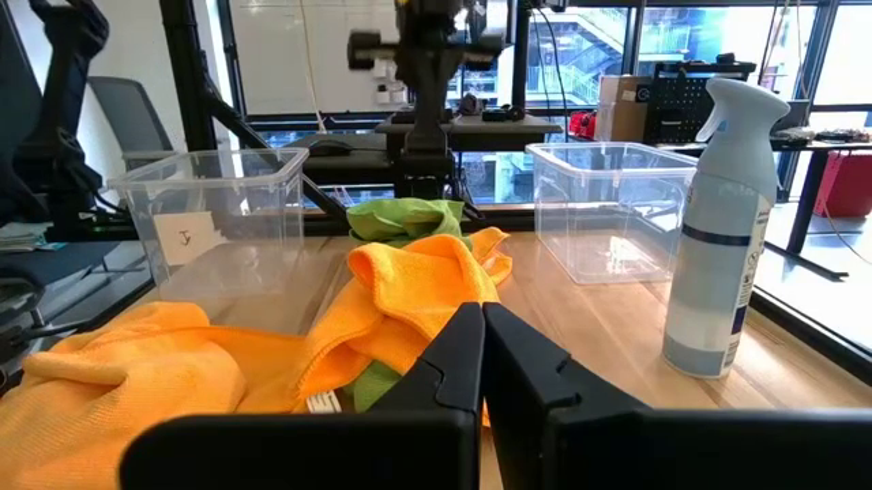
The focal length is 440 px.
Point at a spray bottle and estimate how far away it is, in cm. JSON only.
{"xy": [730, 196], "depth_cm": 33.0}
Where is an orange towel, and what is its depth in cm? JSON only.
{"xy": [165, 366], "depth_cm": 30.2}
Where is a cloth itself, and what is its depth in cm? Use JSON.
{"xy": [391, 222], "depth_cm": 43.4}
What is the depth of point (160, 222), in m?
0.489
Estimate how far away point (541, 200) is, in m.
0.685
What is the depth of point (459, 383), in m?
0.066
